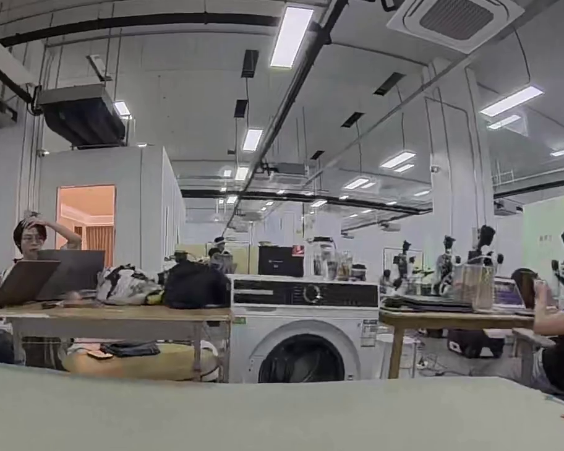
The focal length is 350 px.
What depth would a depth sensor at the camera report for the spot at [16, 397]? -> 0.56 meters
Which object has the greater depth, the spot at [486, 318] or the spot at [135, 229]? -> the spot at [135, 229]
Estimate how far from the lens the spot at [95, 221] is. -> 5.86 meters
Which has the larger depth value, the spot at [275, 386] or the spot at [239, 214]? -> the spot at [239, 214]
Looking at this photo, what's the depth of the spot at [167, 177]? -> 6.62 meters
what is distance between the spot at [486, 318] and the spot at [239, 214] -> 7.04 meters
